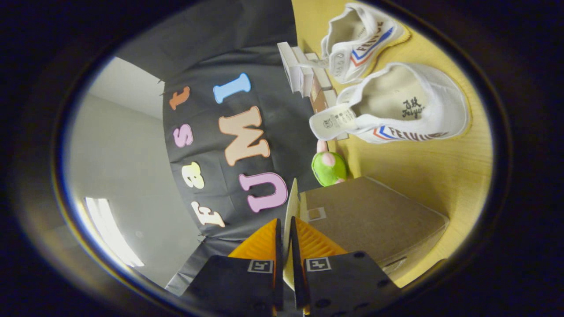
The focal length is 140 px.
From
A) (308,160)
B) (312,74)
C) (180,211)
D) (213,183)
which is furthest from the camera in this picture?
(180,211)

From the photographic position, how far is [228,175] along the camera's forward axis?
100.6 cm

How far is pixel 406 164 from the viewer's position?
0.156 meters

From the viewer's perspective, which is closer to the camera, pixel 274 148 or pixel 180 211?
pixel 274 148

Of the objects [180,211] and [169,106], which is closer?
[169,106]

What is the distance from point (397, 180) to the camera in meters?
0.185

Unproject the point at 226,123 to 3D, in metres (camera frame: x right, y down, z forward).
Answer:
(-0.416, -0.328, 0.934)

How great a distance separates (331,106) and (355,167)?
0.214 meters

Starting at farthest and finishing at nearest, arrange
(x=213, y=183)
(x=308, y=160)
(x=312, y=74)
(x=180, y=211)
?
(x=180, y=211), (x=213, y=183), (x=308, y=160), (x=312, y=74)

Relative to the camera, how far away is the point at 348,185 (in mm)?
285

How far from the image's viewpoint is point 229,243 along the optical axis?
3.531 feet

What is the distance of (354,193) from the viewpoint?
0.236 meters

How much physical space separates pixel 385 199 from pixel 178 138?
1.451m

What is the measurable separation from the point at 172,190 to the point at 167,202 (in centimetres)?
16.6

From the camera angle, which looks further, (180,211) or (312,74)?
(180,211)

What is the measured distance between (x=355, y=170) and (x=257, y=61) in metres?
1.051

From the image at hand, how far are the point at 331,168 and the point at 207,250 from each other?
1447mm

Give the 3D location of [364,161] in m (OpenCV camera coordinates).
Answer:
(0.194, -0.007, 0.315)

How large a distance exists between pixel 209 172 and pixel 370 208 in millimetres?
1118

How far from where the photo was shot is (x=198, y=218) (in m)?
1.186

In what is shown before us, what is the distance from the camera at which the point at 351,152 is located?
1.296 feet

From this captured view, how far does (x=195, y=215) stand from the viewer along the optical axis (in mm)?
1186

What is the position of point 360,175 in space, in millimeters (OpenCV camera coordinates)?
(204, 36, 354)
